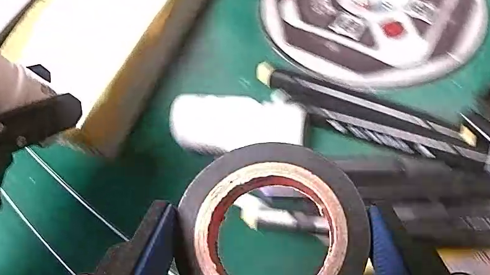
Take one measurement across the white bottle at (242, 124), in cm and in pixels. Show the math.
Actual size ≈ 8.3 cm
Edges: (169, 124), (304, 125)
Size in pixels = sqrt((304 - 169)^2 + (125 - 124)^2) = 135 px
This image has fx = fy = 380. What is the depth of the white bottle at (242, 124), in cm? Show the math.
Depth = focal length * actual size / size in pixels = 380 * 8.3 / 135 = 23.4 cm
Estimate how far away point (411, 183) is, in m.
0.198
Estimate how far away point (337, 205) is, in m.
0.112
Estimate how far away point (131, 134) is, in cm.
26.9
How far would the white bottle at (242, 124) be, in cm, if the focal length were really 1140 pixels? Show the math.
Depth = focal length * actual size / size in pixels = 1140 * 8.3 / 135 = 70.1 cm
